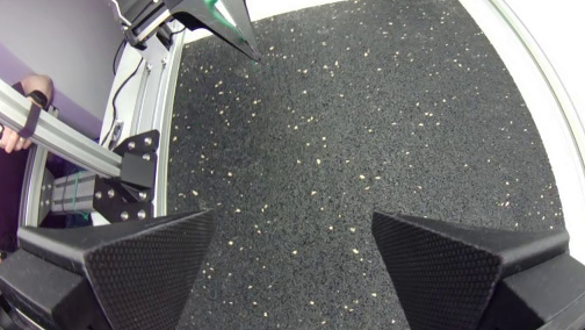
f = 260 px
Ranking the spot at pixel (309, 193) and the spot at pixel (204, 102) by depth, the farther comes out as the spot at pixel (204, 102).
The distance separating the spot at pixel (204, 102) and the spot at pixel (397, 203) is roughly 33.3 centimetres.
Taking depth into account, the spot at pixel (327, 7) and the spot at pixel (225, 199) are 38.7 centimetres apart.
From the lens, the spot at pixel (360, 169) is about 32.4 centimetres away.
